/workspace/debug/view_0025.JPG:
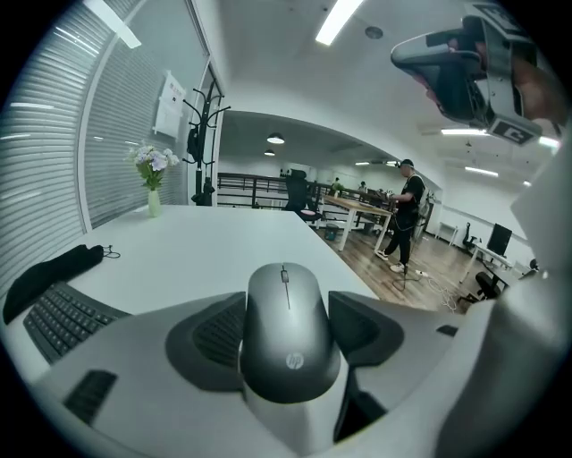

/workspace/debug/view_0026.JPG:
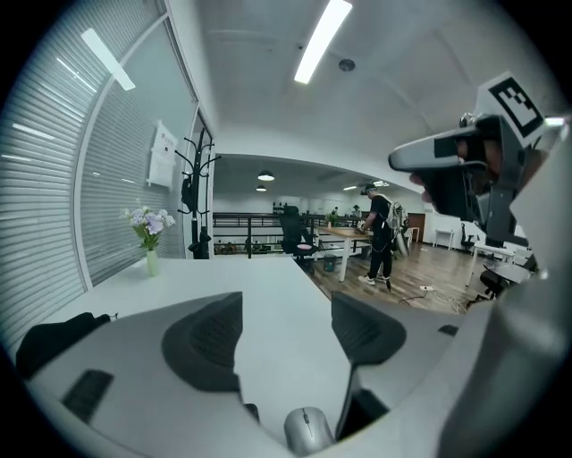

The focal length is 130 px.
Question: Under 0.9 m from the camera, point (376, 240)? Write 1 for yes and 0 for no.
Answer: 0

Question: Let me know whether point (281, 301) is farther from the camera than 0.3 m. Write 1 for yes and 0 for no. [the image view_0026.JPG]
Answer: 1

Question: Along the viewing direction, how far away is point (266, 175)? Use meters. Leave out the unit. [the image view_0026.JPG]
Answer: 3.95

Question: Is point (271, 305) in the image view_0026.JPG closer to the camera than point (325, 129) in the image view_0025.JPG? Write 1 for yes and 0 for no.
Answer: 1

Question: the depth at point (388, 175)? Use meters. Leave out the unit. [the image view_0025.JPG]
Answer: 5.20

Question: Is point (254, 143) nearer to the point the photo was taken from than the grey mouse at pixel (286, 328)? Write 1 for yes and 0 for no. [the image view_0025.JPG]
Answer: 0

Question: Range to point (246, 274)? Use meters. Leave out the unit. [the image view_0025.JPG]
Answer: 0.28

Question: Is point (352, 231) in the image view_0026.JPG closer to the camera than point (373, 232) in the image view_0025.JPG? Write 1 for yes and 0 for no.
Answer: 1

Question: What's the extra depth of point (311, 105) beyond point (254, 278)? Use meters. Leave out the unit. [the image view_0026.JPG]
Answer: 1.83

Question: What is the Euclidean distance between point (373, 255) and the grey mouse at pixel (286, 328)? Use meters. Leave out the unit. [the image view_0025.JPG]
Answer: 2.55

